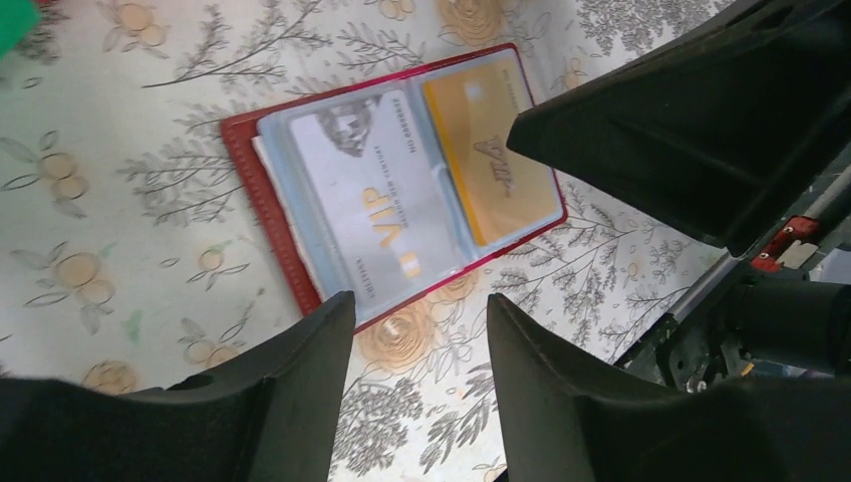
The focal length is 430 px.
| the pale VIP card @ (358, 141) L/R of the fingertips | Left |
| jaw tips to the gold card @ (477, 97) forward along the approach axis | 11.5 cm |
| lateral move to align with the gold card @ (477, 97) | 2.7 cm to the right |
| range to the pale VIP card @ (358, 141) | 18.5 cm |
